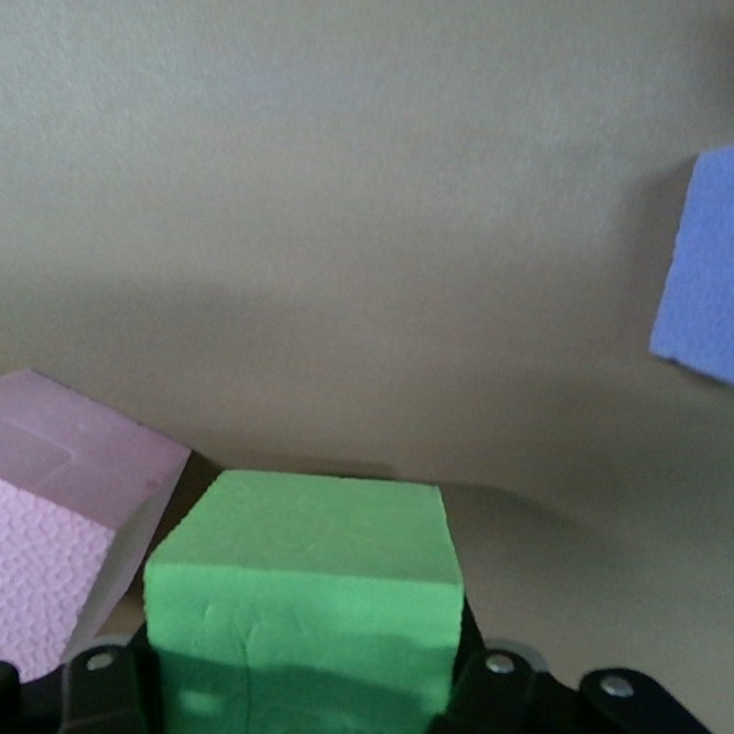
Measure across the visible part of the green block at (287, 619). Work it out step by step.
True size: about 5.9 cm
Opposite edges: (147, 619), (461, 619)
Apparent size = 461 - 147 = 314 px
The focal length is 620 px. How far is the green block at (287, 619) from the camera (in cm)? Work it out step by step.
Depth = focal length * true size / apparent size = 620 * 5.9 / 314 = 11.6 cm
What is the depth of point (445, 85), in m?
0.176
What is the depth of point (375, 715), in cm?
11.9
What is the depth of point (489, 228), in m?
0.185
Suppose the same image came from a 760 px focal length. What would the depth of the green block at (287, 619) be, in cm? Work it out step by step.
Depth = focal length * true size / apparent size = 760 * 5.9 / 314 = 14.3 cm
